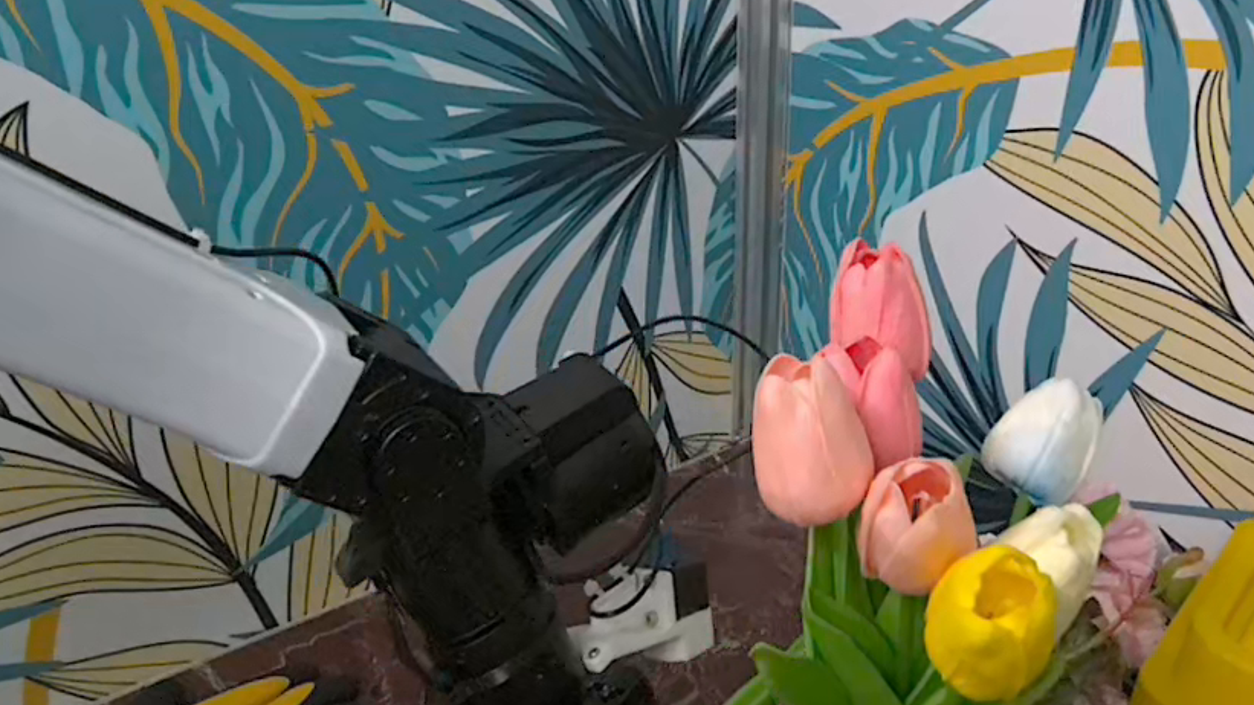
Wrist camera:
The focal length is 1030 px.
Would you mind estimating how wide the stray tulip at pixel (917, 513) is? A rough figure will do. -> approx. 32 mm
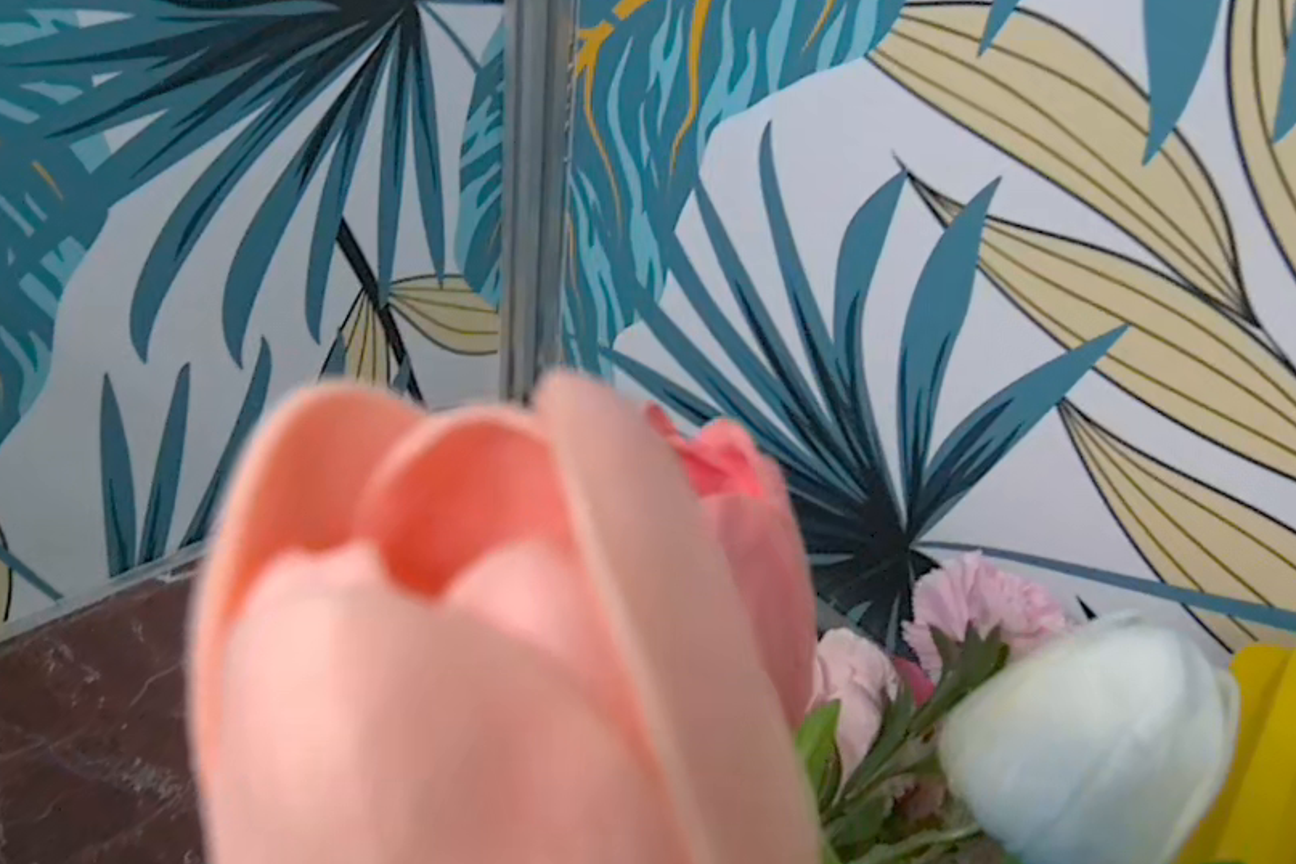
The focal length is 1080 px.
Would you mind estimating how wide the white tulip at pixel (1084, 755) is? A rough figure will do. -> approx. 40 mm
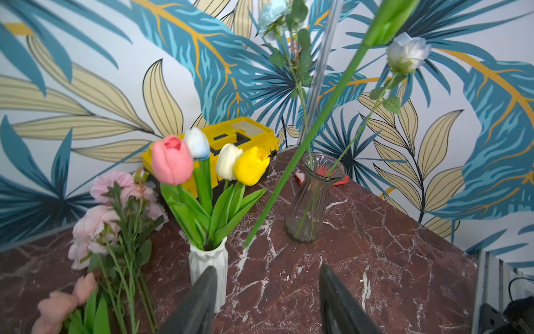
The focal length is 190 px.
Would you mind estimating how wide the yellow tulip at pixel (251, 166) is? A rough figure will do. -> approx. 32 mm
